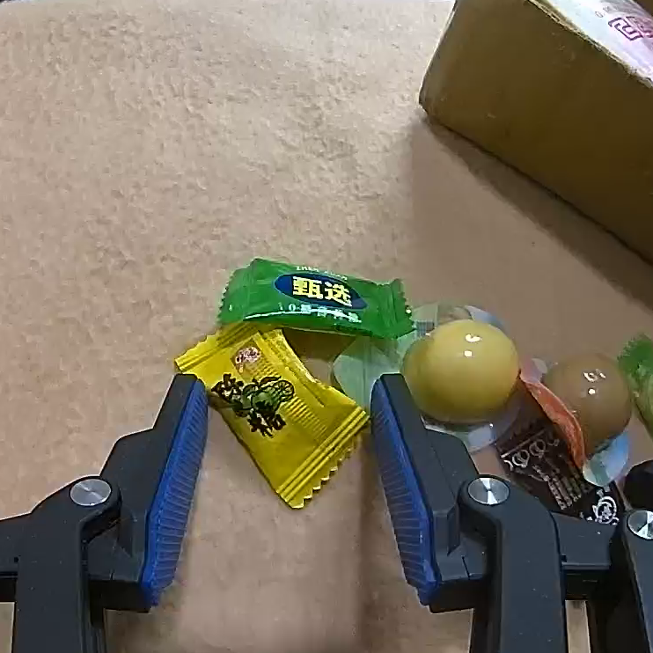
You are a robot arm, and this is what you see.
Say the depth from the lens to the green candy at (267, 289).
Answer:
13.2cm
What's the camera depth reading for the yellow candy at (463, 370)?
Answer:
12.0cm
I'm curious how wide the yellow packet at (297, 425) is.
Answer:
2.2cm
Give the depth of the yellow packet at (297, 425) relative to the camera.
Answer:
11.8cm
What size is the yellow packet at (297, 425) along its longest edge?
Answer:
4.4cm
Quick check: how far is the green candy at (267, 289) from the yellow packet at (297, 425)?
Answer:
3.4cm
